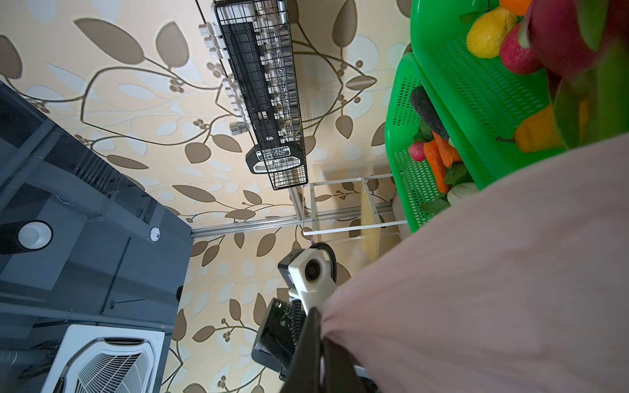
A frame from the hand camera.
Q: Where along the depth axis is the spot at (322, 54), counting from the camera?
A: Roughly 0.480 m from the viewpoint.
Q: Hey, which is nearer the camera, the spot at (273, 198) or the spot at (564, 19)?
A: Pretty sure it's the spot at (564, 19).
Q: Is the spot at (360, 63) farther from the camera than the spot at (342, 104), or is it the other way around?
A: The more distant is the spot at (342, 104).
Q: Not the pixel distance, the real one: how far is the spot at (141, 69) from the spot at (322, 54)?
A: approx 0.387 m
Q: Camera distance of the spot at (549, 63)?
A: Looks like 0.188 m.
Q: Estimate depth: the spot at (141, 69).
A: Maybe 0.464 m.
